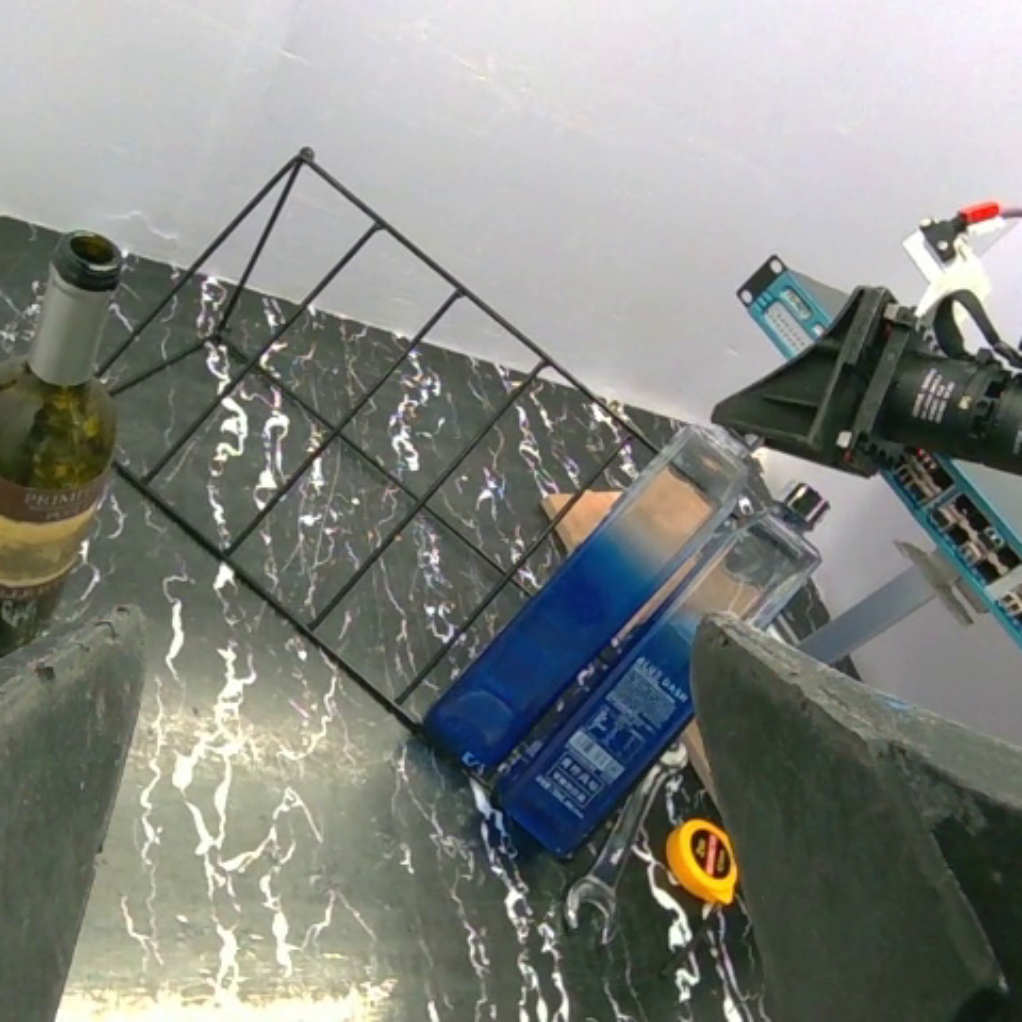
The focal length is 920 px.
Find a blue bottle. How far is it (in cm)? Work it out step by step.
Pixel: (673, 505)
Opposite edges: (560, 567), (625, 625)
Apparent size = √((625 − 560)² + (625 − 567)²) = 87 px
Actual size ≈ 6.0 cm
Distance = focal length × actual size / apparent size = 920 × 6.0 / 87 = 63.4 cm
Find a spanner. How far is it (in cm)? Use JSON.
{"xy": [592, 893], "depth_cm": 66.4}
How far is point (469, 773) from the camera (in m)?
0.680
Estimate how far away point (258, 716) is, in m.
0.629
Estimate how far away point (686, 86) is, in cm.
83.3
